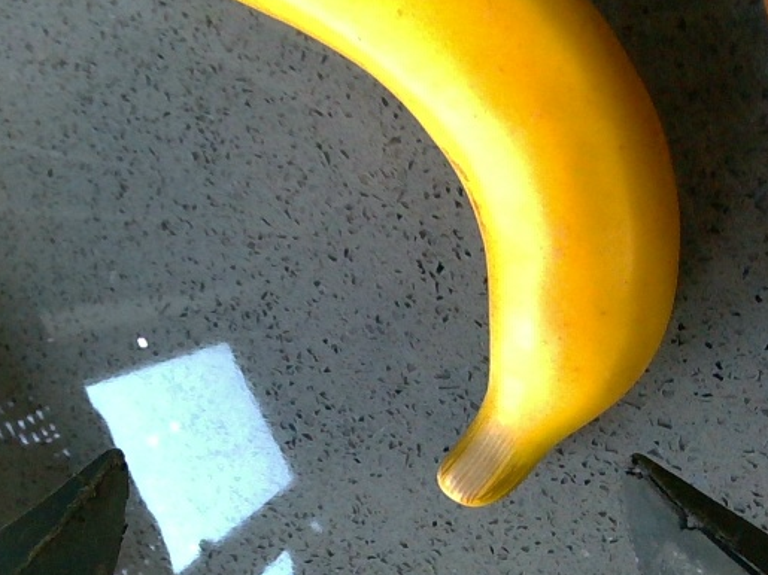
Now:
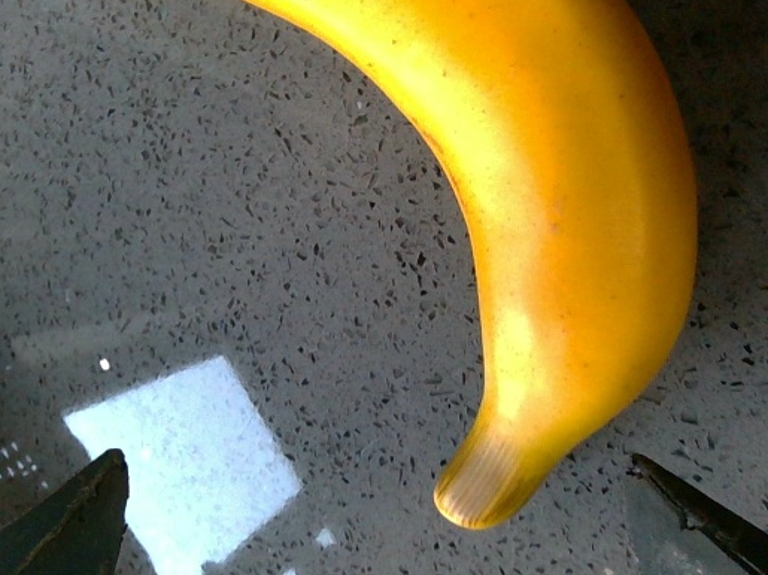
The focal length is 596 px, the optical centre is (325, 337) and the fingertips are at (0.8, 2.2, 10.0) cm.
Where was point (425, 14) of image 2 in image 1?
[462, 64]
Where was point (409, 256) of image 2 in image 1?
[429, 265]
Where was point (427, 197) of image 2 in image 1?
[449, 213]
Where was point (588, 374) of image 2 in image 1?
[578, 377]
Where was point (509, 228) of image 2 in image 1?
[520, 249]
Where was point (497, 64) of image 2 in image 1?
[520, 112]
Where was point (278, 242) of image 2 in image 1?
[311, 243]
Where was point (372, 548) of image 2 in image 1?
[376, 523]
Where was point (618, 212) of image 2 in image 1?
[612, 242]
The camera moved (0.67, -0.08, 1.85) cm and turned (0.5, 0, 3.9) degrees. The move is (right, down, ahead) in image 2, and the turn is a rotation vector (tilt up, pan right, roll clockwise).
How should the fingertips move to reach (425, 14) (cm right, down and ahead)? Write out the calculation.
Match in image 1: (462, 64)
Lens distortion: small
Without the rotation = (462, 64) rotated by (-0.5, 0, -3.9) degrees = (443, 62)
Shift in y = 62 - 14 = 48 px
Pixels from centre = 62 - 337 = -275 px
Depth = (focal length * move down - pixels from centre * move ahead) / shift = (596 * (-0.08) - (-275) * 1.85) / 48 = (-47.68 - (-508.75)) / 48 = 461.07 / 48 = 9.6 cm
Right of the camera = (x - centre x) * depth / focal length = (425 - 325) * 9.6 / 596 = 1.6 cm
Down from the camera = (y - centre y) * depth / focal length = (14 - 337) * 9.6 / 596 = -5.2 cm
Offset = (right, down, depth) - fingertips = (1.6, -5.2, 9.6) - (0.8, 2.2, 10.0) = (0.8, -7.4, -0.4) cm
Between the fingers? no
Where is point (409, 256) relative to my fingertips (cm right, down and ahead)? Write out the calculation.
Match in image 1: (429, 265)
Lens distortion: small
Without the rotation = (429, 265) rotated by (-0.5, 0, -3.9) degrees = (424, 263)
Shift in x = 424 - 409 = 15 px
Pixels from centre = 424 - 325 = 99 px
Depth = (focal length * move right - pixels from centre * move ahead) / shift = (596 * 0.67 - 99 * 1.85) / 15 = (399.32 - 183.15) / 15 = 216.17 / 15 = 14.4 cm
Right of the camera = (x - centre x) * depth / focal length = (409 - 325) * 14.4 / 596 = 2.0 cm
Down from the camera = (y - centre y) * depth / focal length = (256 - 337) * 14.4 / 596 = -2.0 cm
Offset = (right, down, depth) - fingertips = (2.0, -2.0, 14.4) - (0.8, 2.2, 10.0) = (1.2, -4.2, 4.4) cm
Between the fingers? no
